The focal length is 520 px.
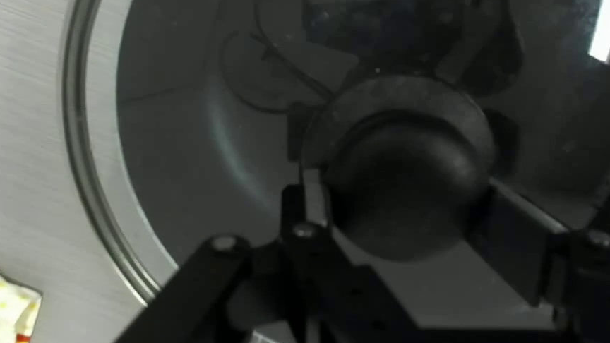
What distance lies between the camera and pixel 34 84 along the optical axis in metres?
0.346

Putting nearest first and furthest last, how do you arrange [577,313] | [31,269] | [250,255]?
[577,313]
[250,255]
[31,269]

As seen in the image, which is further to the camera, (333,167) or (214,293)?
(333,167)

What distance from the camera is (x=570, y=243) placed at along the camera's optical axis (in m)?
0.125

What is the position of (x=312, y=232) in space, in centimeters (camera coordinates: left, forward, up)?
(-0.2, 12.5, -1.5)

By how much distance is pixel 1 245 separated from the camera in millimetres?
387

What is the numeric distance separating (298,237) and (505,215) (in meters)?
0.060

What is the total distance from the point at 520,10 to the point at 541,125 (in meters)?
0.042

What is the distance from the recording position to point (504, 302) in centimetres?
20.8

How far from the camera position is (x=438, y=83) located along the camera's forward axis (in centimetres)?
15.7

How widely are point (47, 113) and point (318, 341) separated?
0.311 m

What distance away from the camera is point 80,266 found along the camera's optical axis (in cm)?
38.6

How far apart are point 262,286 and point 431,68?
4.30 inches

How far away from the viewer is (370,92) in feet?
0.515

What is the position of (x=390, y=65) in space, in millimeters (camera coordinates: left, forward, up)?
(-31, 189, 39)

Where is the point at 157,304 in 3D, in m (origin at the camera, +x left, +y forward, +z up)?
(0.028, 0.100, -0.025)

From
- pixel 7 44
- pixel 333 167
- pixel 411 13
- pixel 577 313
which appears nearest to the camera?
pixel 577 313

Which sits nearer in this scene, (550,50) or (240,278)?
(240,278)

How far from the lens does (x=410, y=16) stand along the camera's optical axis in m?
0.182

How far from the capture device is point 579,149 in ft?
0.621

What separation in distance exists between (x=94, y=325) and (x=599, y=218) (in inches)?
13.91

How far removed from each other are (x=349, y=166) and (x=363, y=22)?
6.5 centimetres

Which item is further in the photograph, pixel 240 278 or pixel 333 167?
pixel 333 167
